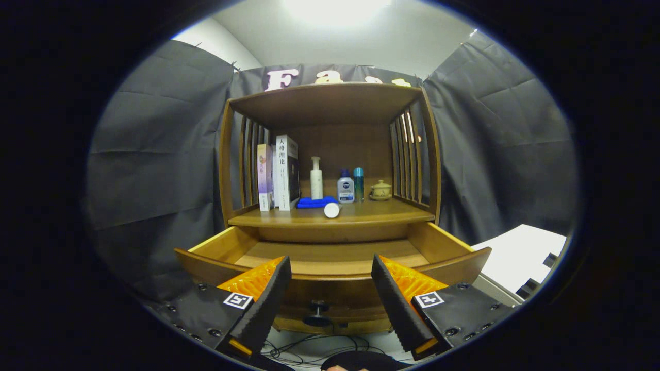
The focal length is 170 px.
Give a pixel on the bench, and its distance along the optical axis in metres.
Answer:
[361,214], 0.423 metres

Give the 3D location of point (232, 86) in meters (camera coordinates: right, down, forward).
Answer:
(-0.841, -1.003, 0.927)

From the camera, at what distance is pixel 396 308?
0.070 m

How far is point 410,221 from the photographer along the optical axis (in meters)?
0.352

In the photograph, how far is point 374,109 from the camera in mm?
494

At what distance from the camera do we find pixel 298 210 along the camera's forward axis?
1.620ft

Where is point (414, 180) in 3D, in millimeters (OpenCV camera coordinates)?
(252, -42, 486)

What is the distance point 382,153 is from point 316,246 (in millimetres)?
496

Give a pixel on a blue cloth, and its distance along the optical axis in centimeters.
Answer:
(312,203), 53.0 centimeters

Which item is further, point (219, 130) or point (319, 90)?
point (219, 130)

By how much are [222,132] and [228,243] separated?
1.044 feet

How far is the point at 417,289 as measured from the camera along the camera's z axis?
0.264ft

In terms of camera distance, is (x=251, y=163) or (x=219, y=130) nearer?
(x=251, y=163)

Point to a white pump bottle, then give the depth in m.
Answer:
[315, 178], 0.583 m

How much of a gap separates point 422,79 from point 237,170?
201.9cm

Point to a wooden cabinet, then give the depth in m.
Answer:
[330,155], 0.684 m

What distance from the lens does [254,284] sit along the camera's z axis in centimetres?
8.9

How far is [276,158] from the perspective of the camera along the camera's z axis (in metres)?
0.506

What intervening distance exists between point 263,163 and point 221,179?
15.3 centimetres

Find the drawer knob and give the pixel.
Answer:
(318, 309)

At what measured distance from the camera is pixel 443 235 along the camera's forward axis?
26.8 centimetres

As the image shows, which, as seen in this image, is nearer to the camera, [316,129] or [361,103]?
[361,103]

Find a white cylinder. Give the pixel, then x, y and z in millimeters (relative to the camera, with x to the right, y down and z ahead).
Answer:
(332, 209), at (-4, 47, 403)
